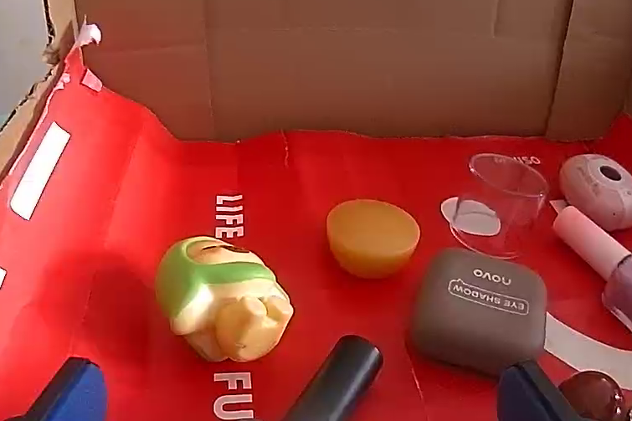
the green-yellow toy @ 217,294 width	46 millimetres
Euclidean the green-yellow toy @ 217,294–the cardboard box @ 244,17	161 millimetres
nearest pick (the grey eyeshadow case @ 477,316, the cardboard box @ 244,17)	the grey eyeshadow case
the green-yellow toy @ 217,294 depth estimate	154 millimetres
